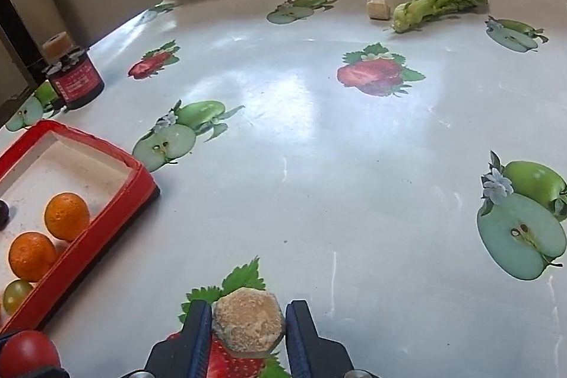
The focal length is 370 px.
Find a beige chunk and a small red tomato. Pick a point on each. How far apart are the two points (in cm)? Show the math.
Beige chunk: at (247, 318), depth ≈ 11.5 cm
Small red tomato: at (29, 351), depth ≈ 13.1 cm
Offset in the image plane ≈ 9.8 cm
Depth offset = 13.1 - 11.5 = 1.6 cm
Total distance = √(offset in the image plane² + depth offset²) = √(9.8² + 1.6²) = 9.9 cm
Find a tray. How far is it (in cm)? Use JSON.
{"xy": [53, 158], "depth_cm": 33.4}
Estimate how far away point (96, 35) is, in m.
1.816
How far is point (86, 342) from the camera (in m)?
0.195
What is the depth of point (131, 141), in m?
0.312
